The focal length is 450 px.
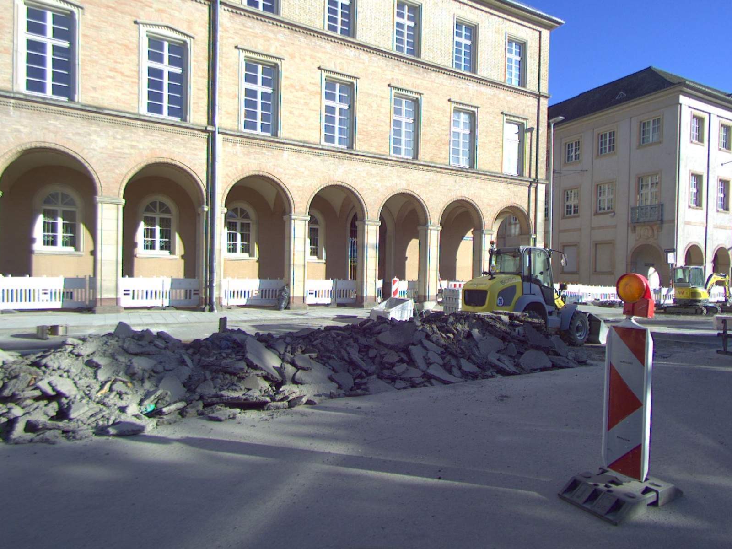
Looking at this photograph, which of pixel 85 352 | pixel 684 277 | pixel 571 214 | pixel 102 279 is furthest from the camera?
pixel 571 214

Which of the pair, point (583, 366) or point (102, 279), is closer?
point (583, 366)

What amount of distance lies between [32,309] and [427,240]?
14149 mm

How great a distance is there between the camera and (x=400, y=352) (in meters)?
7.11

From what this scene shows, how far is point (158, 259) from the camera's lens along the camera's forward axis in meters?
17.3

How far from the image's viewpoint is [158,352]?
5.51 m

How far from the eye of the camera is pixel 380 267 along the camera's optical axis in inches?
893

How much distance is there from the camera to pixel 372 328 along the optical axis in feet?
25.0

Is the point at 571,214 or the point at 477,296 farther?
the point at 571,214

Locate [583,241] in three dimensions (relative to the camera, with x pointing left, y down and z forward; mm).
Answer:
(-16408, -2395, 33733)

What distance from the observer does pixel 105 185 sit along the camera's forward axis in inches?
540

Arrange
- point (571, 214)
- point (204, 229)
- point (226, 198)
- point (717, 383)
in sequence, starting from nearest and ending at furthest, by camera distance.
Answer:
point (717, 383) → point (204, 229) → point (226, 198) → point (571, 214)

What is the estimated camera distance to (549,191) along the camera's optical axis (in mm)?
36453

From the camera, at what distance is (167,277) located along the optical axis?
50.8 ft

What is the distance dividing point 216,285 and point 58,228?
6023 mm

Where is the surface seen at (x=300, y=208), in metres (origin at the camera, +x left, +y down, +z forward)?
(2.44, -2.35, 16.80)

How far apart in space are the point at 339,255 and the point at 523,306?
38.7 feet

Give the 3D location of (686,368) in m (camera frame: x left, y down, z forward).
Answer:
(-5.30, 1.50, 7.40)

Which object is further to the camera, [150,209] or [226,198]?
[226,198]

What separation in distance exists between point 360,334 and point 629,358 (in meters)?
4.75

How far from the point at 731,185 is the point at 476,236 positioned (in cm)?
2339

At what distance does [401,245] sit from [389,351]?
15.8 m

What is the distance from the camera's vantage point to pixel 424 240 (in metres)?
19.6
